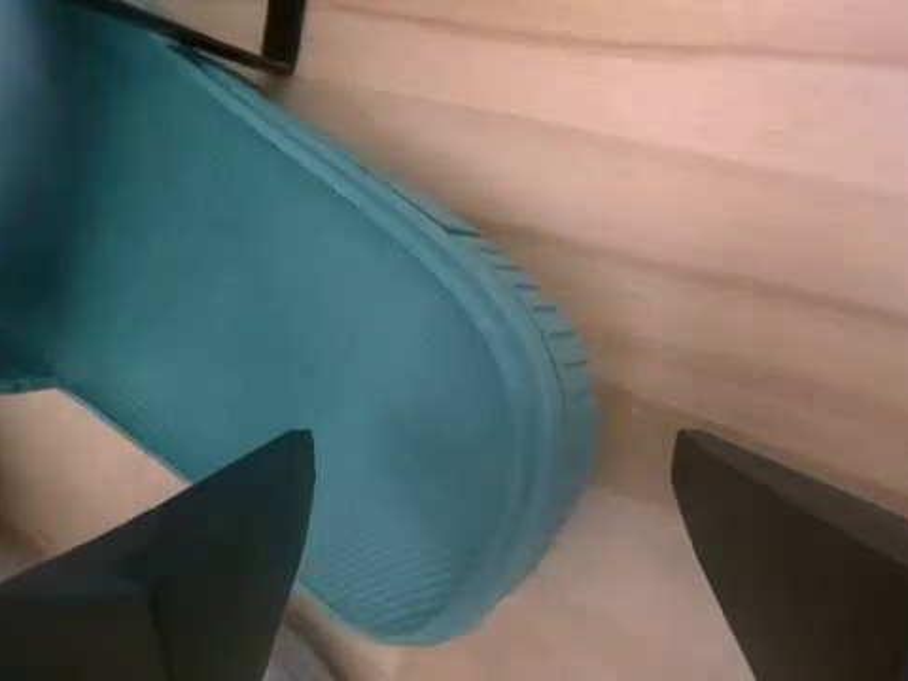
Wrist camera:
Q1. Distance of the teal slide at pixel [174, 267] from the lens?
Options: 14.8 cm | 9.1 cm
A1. 14.8 cm

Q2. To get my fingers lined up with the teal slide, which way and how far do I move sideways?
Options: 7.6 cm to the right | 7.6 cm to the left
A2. 7.6 cm to the left

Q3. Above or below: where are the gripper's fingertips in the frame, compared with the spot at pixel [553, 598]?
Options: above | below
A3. above

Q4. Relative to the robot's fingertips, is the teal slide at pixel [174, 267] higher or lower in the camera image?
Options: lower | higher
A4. higher

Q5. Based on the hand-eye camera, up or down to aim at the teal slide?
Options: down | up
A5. up

